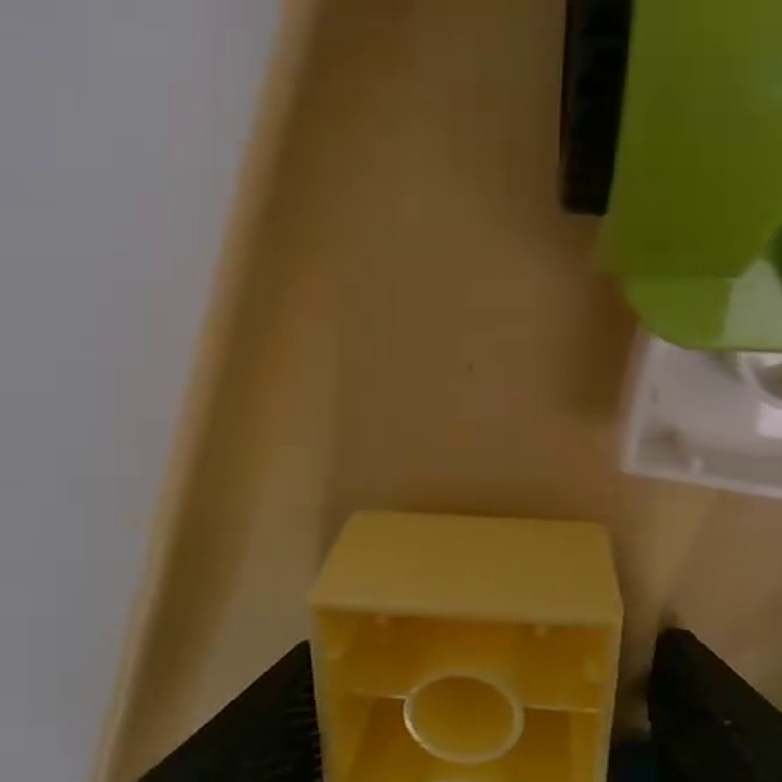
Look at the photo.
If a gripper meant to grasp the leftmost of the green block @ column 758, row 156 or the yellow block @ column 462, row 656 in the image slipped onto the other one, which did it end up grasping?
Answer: The green block.
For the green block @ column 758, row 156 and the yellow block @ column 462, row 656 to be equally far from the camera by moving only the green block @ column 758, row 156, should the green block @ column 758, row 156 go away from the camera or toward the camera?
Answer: Away from the camera.
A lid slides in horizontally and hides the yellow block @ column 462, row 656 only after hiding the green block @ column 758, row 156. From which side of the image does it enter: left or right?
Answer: Right.
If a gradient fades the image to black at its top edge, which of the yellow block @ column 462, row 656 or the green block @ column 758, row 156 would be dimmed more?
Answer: The green block.
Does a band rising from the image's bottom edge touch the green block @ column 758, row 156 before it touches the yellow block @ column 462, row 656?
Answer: No.
